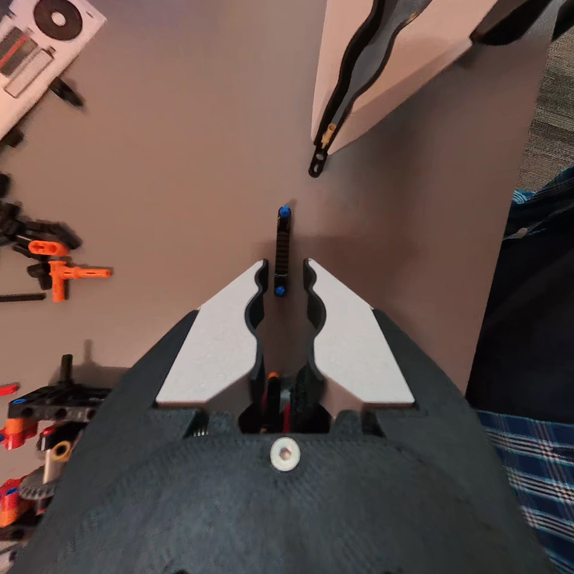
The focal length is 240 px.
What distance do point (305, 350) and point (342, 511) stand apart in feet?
0.40

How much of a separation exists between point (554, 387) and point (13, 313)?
0.32m

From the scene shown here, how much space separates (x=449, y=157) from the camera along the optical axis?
0.529 feet

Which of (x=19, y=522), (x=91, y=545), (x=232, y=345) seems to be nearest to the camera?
(x=91, y=545)

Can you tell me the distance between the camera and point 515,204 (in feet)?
0.77

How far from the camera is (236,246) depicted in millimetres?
154

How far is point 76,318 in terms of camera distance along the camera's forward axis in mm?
148

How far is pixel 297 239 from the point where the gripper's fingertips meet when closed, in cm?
1.8

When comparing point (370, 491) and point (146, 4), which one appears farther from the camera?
point (146, 4)

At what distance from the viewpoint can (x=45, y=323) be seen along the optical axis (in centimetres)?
14.7

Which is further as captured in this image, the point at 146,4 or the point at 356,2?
the point at 146,4

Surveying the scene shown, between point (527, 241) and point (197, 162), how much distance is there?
25.5 cm

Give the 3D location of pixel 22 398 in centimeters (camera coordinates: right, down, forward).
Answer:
(-14.5, 6.1, 13.3)

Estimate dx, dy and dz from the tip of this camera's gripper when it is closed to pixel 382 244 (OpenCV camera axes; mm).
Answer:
(64, -13, 10)

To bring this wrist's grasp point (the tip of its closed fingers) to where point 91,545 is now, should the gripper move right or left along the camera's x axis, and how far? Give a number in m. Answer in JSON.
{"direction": "left", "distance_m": 0.031}

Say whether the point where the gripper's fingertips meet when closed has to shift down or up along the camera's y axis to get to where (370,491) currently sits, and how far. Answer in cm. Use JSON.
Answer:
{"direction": "down", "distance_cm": 5.3}

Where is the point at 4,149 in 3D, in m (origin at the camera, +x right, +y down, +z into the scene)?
(-0.163, -0.079, 0.139)

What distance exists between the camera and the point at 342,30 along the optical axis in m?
0.10

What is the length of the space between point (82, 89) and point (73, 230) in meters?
0.08

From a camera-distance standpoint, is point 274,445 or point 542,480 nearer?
point 274,445

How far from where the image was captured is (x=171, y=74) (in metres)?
0.14

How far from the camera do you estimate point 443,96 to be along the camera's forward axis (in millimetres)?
158

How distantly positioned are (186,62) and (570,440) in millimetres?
304

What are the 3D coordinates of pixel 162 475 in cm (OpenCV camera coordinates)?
(-2.4, 3.6, 4.6)

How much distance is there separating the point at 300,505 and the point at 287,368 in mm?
120

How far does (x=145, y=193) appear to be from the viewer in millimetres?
147

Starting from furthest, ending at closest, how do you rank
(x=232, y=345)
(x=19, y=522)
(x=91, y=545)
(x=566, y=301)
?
1. (x=566, y=301)
2. (x=19, y=522)
3. (x=232, y=345)
4. (x=91, y=545)
